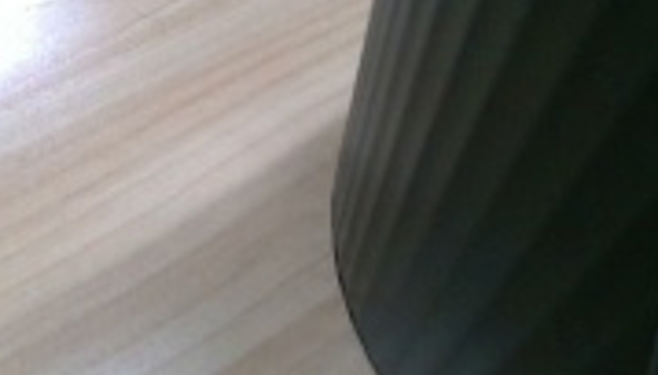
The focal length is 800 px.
[request] How far into the scene is the spot at pixel (104, 119), counting from the camera? Measure in cm.
[reply] 23.4 cm
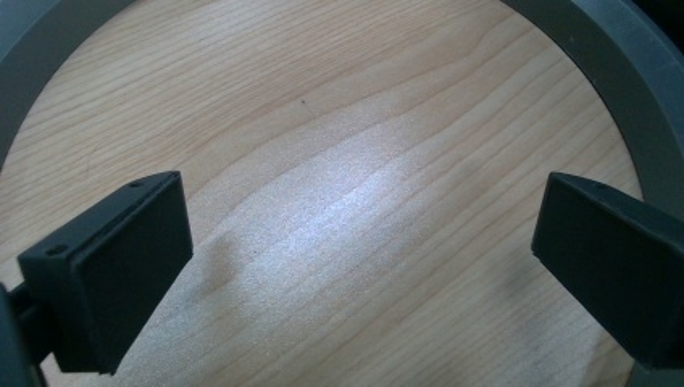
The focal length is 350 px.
[request] How far into the scene is the spot at pixel (352, 178), counting from the camera? Measure in cm.
[reply] 12.3 cm
